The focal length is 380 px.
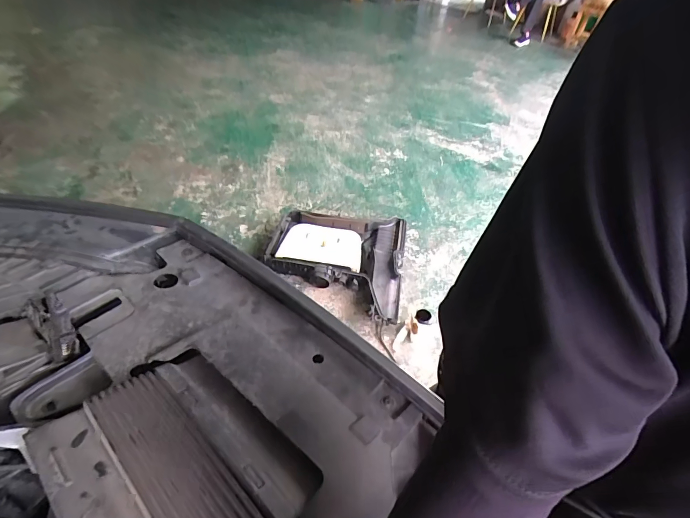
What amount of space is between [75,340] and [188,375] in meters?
0.146

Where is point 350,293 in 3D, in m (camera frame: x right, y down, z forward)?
(0.023, 0.153, 1.675)

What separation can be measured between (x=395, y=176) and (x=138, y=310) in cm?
218.0

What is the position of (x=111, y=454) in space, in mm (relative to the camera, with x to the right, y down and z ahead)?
(-216, 181, 350)

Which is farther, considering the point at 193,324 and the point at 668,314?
the point at 193,324

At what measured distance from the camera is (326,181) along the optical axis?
2371 mm

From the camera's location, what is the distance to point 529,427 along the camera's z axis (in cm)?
16.7

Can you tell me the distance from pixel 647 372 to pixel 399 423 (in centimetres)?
30.4

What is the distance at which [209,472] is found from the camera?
1.143 ft

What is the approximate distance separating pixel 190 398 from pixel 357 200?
1.941 metres

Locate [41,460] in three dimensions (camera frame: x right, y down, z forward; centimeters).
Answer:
(-27.0, 17.9, 33.7)

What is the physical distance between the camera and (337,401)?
43.1 cm

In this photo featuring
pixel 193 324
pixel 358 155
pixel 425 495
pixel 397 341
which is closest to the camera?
pixel 425 495

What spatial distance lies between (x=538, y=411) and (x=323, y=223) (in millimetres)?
1767

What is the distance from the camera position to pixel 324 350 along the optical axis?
1.590ft

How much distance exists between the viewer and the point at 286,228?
1.932 m

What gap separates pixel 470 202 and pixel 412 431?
81.98 inches

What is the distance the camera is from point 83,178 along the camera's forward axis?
2.184 meters

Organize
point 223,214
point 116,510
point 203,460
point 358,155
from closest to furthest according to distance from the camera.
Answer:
point 116,510 → point 203,460 → point 223,214 → point 358,155

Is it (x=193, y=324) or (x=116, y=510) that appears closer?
(x=116, y=510)

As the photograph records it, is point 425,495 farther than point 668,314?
Yes

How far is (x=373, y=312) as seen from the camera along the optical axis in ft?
5.141

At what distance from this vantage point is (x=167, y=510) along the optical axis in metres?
0.320
